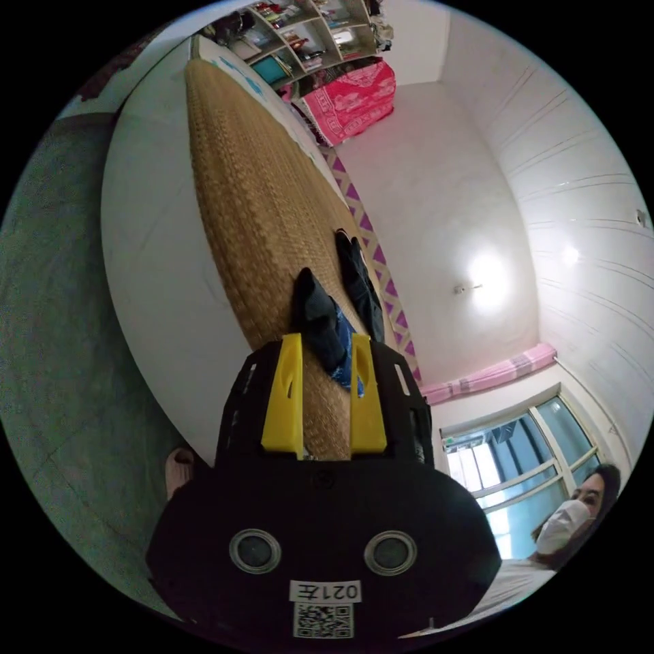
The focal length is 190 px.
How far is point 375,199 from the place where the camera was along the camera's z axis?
2.265 meters

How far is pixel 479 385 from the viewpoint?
2.437 metres

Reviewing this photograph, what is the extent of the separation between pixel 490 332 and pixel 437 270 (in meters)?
1.406

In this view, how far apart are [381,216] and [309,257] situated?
102.29 inches

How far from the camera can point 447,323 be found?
2686mm

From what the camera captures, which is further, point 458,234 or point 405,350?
point 405,350

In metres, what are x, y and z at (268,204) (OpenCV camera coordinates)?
(-0.105, -0.220, 0.274)

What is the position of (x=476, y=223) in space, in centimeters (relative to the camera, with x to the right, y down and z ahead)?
(206.4, -154.6, 195.7)

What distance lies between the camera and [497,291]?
224.0cm

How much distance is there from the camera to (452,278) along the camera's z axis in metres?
2.415

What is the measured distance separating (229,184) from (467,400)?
3.447 m

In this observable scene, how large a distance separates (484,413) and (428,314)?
174.2cm

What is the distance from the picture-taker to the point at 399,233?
2394mm

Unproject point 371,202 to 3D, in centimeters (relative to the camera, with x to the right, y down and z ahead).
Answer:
(58.9, -183.4, 230.5)

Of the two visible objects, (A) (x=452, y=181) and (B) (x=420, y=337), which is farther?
(B) (x=420, y=337)

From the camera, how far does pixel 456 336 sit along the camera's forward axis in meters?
2.708

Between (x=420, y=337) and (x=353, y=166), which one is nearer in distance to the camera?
(x=353, y=166)

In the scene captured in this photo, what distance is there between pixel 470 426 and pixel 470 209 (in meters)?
3.064

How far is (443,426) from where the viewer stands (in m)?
2.280

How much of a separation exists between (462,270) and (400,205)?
1.282 meters

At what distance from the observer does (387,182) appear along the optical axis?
2107 millimetres
